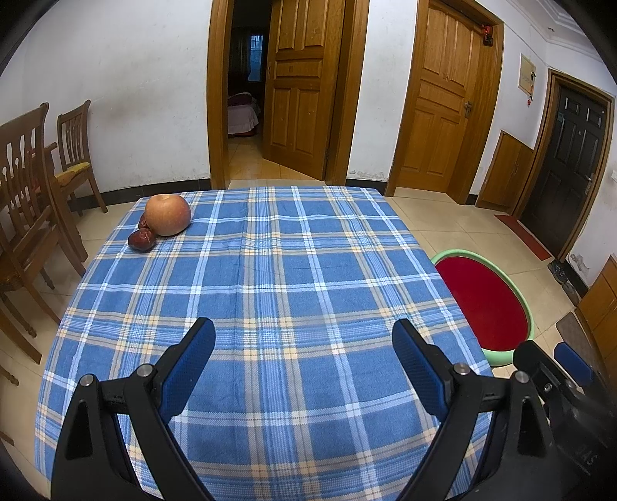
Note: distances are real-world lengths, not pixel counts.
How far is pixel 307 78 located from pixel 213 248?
5.954ft

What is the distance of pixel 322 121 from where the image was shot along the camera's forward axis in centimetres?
161.1

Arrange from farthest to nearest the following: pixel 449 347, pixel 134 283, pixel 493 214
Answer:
pixel 493 214 > pixel 134 283 > pixel 449 347

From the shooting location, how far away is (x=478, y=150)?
1.593 m

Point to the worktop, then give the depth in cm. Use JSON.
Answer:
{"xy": [269, 277], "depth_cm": 28.7}

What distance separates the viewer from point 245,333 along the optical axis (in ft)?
0.741

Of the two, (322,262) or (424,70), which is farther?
(424,70)

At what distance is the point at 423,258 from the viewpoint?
33.7cm

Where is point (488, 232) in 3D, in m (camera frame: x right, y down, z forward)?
(1.571, -0.195, 1.597)

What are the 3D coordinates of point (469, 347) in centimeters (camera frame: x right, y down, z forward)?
(19.7, 11.1, 21.9)

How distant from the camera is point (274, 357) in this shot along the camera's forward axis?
0.210 meters

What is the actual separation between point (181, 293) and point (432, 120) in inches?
86.00

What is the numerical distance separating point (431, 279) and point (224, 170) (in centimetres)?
160.8

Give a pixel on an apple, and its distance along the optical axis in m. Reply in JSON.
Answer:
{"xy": [167, 214], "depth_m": 0.304}

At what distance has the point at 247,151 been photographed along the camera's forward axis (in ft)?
8.081

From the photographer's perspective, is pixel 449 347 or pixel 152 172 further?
pixel 152 172

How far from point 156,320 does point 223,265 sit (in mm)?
114

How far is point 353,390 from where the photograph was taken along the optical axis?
18.8 centimetres

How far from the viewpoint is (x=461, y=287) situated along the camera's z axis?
42.8 cm
